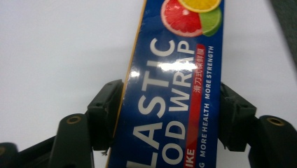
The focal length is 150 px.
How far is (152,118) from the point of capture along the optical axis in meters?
0.080

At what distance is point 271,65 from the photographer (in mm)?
138

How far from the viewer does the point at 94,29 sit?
17.3 cm

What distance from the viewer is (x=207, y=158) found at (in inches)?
2.93

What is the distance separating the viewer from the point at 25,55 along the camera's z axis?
17.3 centimetres

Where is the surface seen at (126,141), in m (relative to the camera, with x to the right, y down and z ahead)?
(-0.011, 0.030, 0.078)

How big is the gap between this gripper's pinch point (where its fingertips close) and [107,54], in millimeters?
80

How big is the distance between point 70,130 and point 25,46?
17.4 cm

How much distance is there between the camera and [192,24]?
3.62 inches

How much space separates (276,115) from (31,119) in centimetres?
22.4

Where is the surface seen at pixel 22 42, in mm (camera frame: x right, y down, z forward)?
(-150, -48, 179)

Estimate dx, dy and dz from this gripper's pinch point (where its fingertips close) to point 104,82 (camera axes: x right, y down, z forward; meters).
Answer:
(-0.052, -0.008, 0.040)

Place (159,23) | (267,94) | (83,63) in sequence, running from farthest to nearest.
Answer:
(83,63), (267,94), (159,23)

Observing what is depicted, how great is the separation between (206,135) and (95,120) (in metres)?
0.055

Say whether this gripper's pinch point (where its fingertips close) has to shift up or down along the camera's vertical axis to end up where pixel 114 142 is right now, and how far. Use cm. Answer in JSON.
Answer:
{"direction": "down", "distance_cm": 2.4}

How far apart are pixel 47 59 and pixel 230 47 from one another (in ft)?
0.634

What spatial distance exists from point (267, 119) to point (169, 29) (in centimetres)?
6.8

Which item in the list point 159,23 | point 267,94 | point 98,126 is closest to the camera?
point 98,126

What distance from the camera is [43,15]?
7.39 inches

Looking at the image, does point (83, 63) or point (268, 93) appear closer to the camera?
point (268, 93)

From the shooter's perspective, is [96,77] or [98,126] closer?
[98,126]

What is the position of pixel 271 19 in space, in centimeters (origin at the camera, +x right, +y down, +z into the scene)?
(12.4, -6.5, 15.2)

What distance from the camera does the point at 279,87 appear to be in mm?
132

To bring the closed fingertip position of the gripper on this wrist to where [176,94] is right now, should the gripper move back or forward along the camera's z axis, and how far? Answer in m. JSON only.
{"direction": "back", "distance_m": 0.030}

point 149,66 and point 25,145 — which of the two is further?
point 25,145

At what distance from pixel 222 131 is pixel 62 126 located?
7.5 cm

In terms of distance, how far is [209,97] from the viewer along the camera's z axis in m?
0.082
